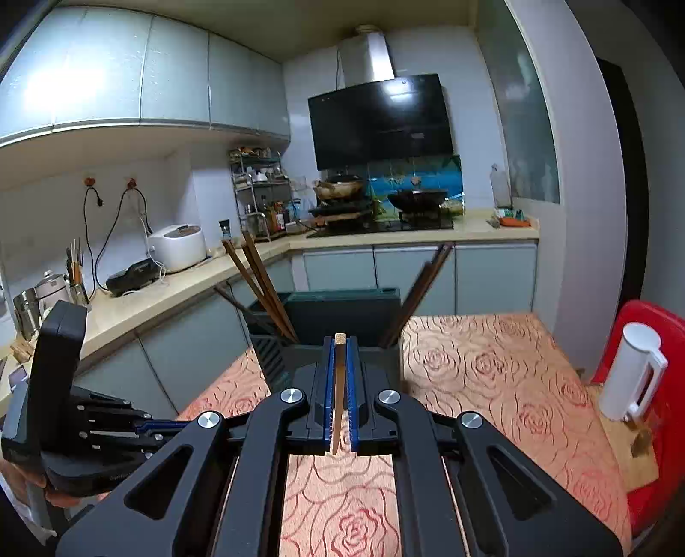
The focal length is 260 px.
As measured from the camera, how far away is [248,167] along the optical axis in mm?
1366

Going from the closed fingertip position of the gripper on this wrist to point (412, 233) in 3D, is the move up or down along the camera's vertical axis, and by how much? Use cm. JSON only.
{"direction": "up", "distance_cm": 24.2}

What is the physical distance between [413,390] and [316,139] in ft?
5.15

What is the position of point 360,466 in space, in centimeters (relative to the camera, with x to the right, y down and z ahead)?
(2.4, 22.0, 25.6)

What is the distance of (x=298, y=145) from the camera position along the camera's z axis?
1678 mm

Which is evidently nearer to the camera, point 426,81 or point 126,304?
point 126,304

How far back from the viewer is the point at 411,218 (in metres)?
1.37

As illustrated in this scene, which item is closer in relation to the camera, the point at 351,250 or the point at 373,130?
the point at 351,250

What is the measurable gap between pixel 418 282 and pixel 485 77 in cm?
167.8

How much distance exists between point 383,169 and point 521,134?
0.88m

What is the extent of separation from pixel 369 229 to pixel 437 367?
983 millimetres

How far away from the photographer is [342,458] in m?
0.27

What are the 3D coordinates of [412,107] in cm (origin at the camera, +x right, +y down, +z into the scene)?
(41.6, -99.2, 122.9)

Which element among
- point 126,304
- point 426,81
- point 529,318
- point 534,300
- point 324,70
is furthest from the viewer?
point 324,70

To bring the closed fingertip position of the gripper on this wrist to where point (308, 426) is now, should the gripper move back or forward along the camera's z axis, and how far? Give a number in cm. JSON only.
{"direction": "back", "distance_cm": 6.3}

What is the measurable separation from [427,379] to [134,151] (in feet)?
4.97

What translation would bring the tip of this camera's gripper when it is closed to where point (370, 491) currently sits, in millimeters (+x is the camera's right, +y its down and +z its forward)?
(32, 194, 91)

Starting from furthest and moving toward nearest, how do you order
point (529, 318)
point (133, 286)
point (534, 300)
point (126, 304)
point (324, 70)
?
1. point (324, 70)
2. point (534, 300)
3. point (133, 286)
4. point (126, 304)
5. point (529, 318)

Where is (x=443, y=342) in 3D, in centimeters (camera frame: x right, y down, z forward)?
(20.2, 12.0, 48.0)

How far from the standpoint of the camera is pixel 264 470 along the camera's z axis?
4.5cm

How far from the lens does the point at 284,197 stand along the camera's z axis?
1.71 m

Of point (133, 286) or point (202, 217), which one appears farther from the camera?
point (202, 217)

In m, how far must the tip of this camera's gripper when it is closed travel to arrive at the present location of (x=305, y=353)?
0.22

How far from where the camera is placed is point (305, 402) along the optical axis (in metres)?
0.07

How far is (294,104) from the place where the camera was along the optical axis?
157.2 centimetres

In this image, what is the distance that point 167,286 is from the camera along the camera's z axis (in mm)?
822

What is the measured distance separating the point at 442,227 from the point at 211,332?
106.5cm
